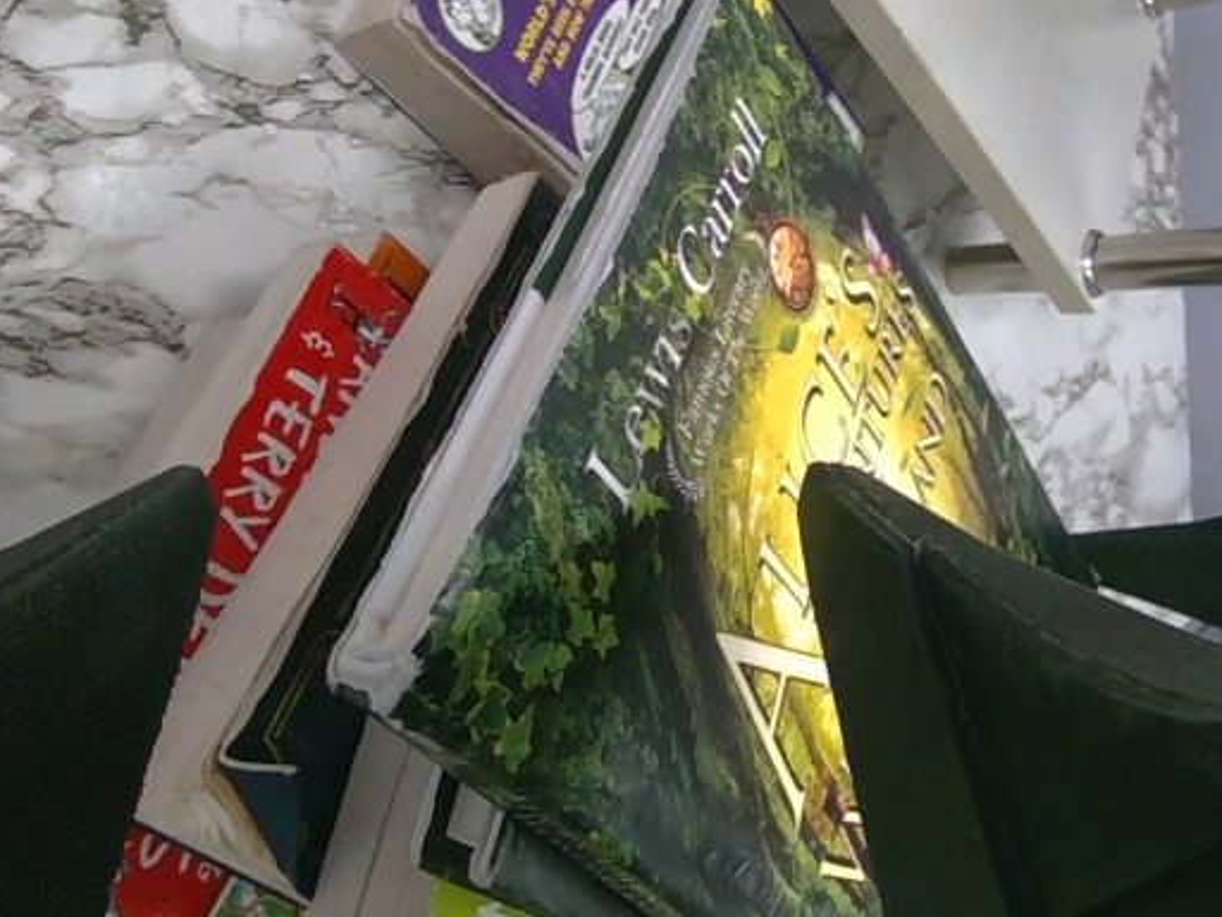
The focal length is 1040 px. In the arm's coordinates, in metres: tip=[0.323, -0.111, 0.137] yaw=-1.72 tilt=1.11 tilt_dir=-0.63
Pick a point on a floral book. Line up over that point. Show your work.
Floral book: pixel (583, 636)
Where the gripper would land: (502, 485)
Offset right in the image ≈ -0.003 m
Offset up in the image ≈ -0.018 m
Image right, in the arm's axes = (cos(yaw), sin(yaw)) = (cos(-1.72), sin(-1.72)) = (-0.149, -0.989)
Image up, in the arm's axes = (-sin(yaw), cos(yaw)) = (0.989, -0.149)
Move = offset right × image right + offset up × image up = -0.003 × (-0.149, -0.989) + (-0.018) × (0.989, -0.149) = (-0.017, 0.006) m
Target = tip + move = (0.323, -0.111) + (-0.017, 0.006) = (0.306, -0.105) m
Distance to move = √((-0.017)² + 0.006²) = 0.018 m
Lined up to begin with (within 0.02 m)? 0.018 < 0.02, so yes
